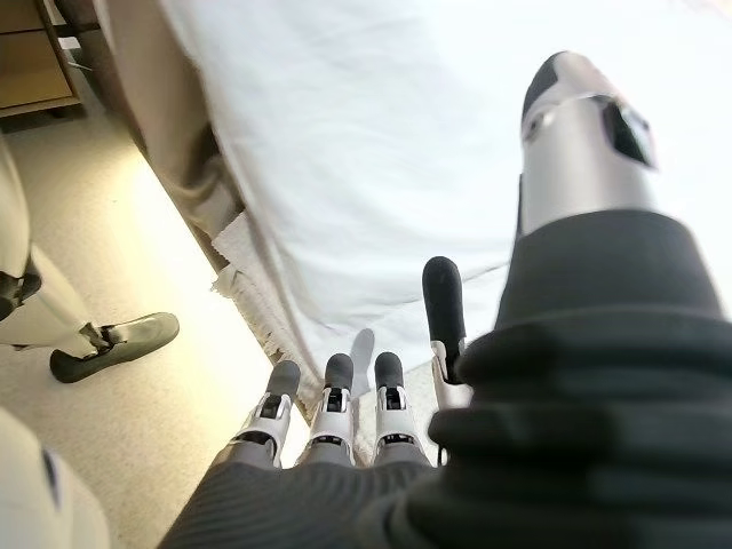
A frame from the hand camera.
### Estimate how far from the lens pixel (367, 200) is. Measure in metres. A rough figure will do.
0.31

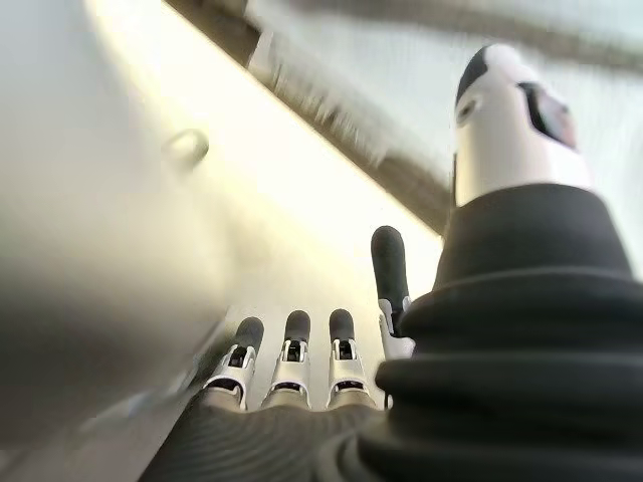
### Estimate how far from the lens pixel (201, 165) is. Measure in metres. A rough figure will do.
0.58

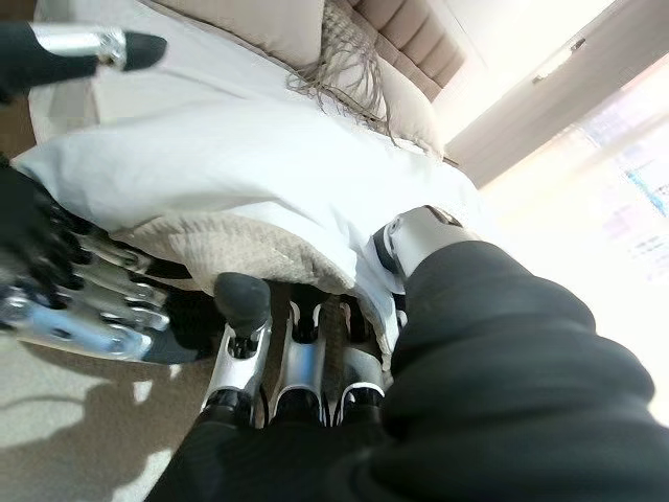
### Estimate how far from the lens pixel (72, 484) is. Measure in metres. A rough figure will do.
0.24

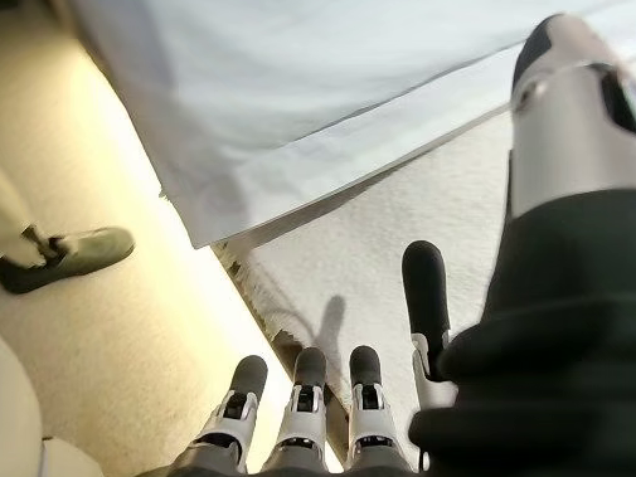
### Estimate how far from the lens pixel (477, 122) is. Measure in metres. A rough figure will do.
0.29

